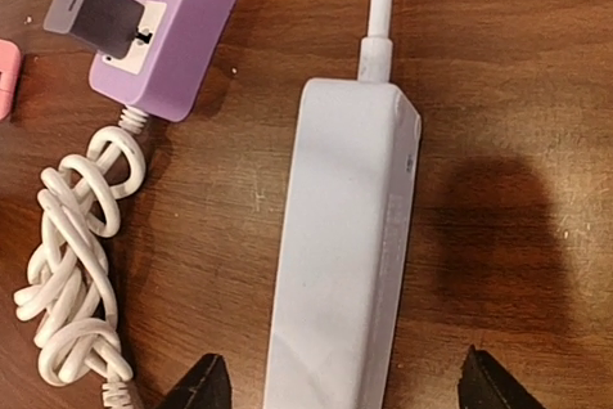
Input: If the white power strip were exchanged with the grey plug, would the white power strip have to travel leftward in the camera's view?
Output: yes
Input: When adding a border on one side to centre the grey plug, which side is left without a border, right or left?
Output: right
